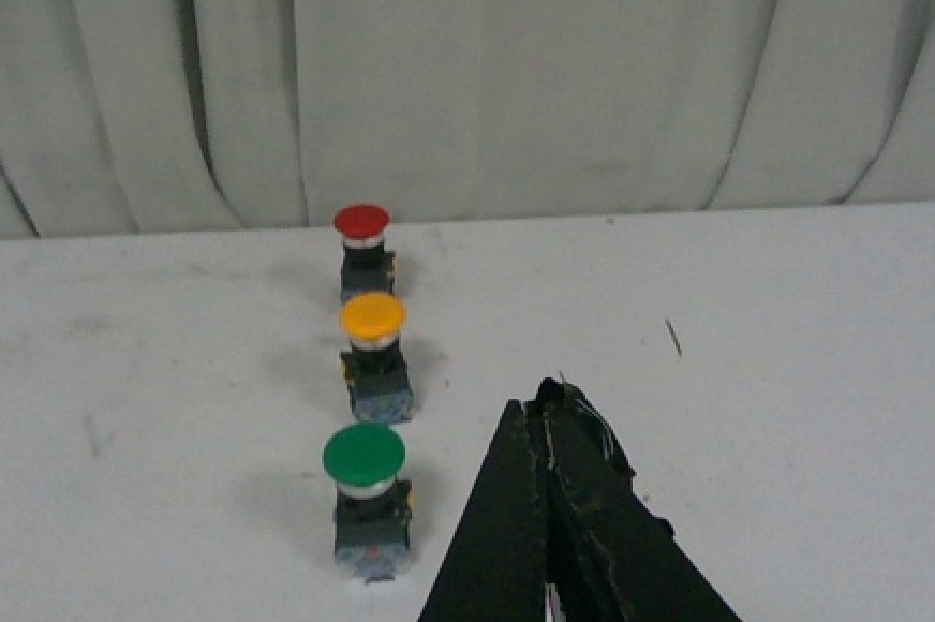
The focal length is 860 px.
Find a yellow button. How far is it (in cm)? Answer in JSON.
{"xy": [369, 316], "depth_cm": 48.7}
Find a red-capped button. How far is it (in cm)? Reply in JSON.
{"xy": [365, 219], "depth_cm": 58.4}
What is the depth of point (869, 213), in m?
0.716
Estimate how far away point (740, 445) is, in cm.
50.0
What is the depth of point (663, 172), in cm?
69.4
